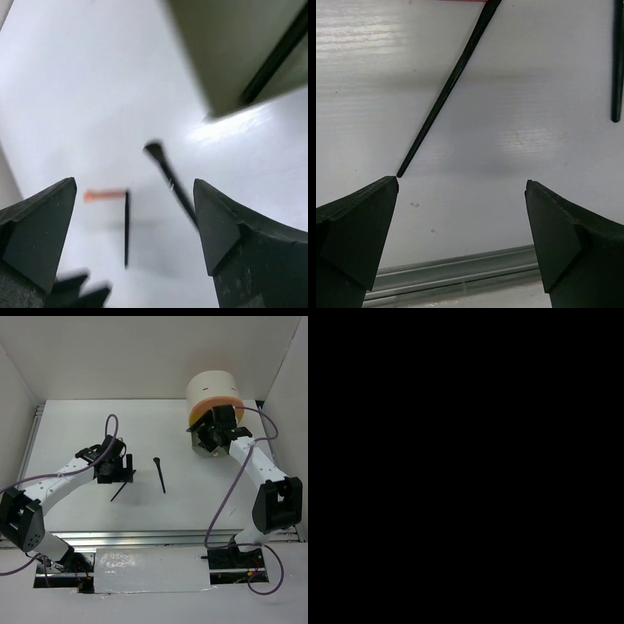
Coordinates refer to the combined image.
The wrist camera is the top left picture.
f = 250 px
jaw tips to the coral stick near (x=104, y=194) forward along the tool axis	16.1 centimeters
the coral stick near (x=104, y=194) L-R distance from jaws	6.8 centimeters to the left
